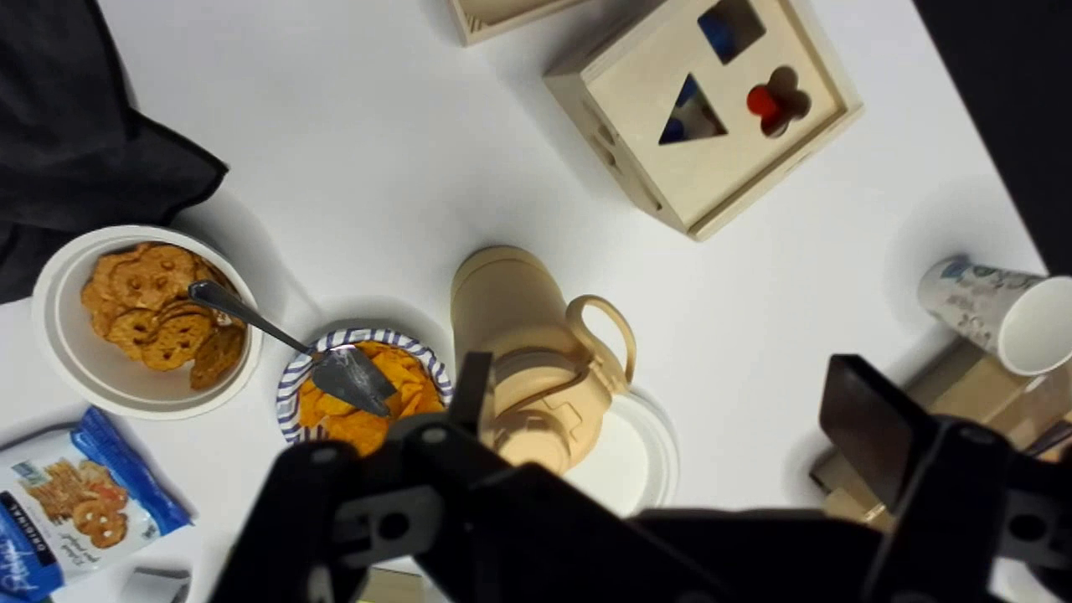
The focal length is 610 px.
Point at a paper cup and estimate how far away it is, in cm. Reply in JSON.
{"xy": [975, 310], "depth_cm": 55.8}
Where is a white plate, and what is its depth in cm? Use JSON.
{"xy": [627, 464], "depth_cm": 64.2}
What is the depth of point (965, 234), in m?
0.612
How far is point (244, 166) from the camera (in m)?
0.489
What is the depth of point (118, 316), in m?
0.475
